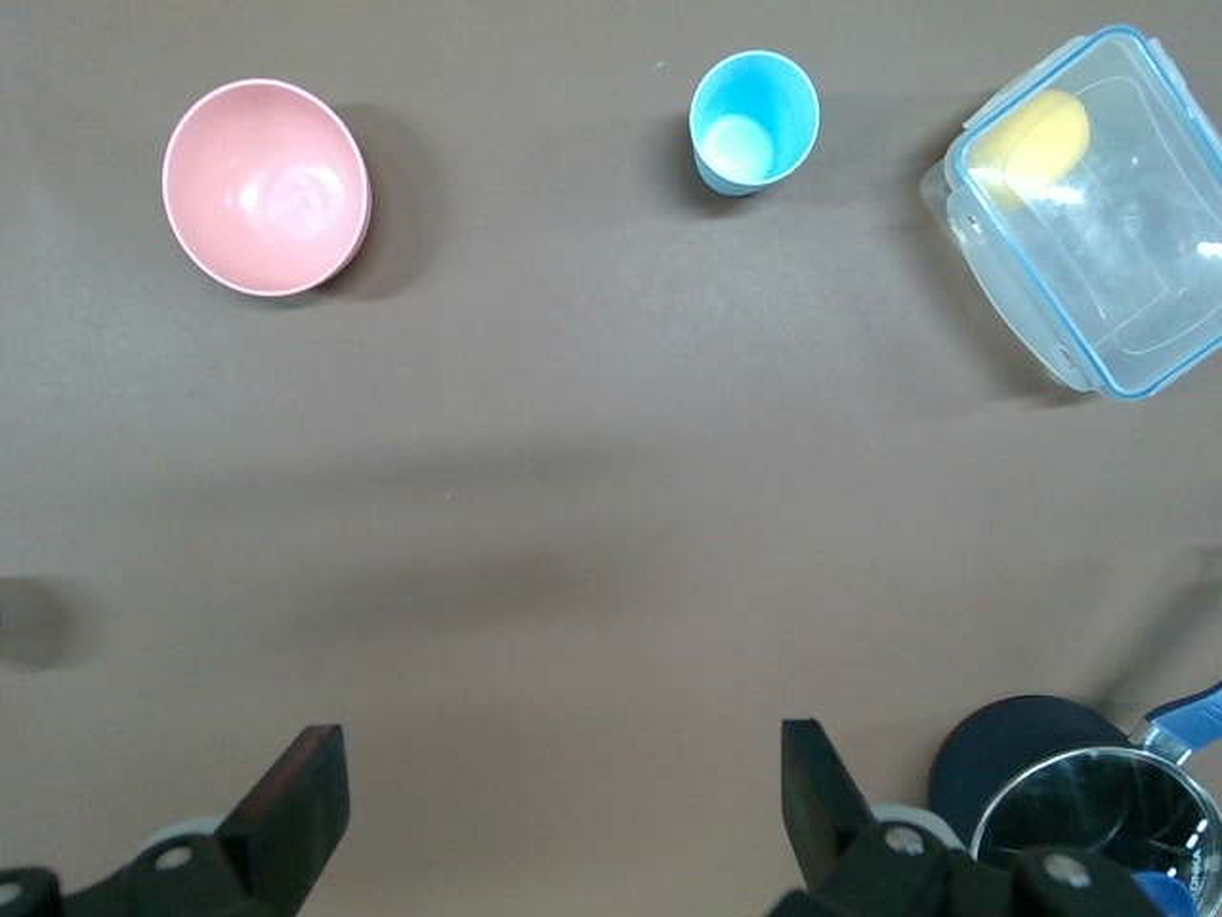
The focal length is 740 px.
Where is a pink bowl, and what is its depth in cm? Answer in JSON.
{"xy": [266, 186], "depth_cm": 50.7}
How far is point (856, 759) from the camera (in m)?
0.57
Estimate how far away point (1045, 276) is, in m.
0.45
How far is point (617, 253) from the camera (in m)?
0.52
